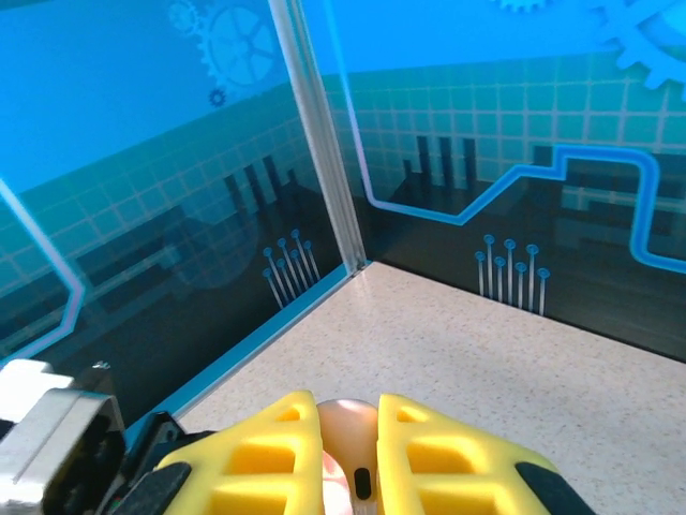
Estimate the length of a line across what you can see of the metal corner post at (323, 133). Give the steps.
Physical size ≈ 5.7 cm
Opposite edges: (307, 138), (335, 130)
Size in the image = sqrt((335 - 307)^2 + (138 - 130)^2) = 29 px
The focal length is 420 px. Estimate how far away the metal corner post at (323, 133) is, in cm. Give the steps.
Depth = focal length * physical size / size in the image = 420 * 5.7 / 29 = 82.6 cm
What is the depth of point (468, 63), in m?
0.571
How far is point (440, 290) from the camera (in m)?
0.818
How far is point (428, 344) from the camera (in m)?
0.707
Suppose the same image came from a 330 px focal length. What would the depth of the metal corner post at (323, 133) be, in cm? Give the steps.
Depth = focal length * physical size / size in the image = 330 * 5.7 / 29 = 64.9 cm
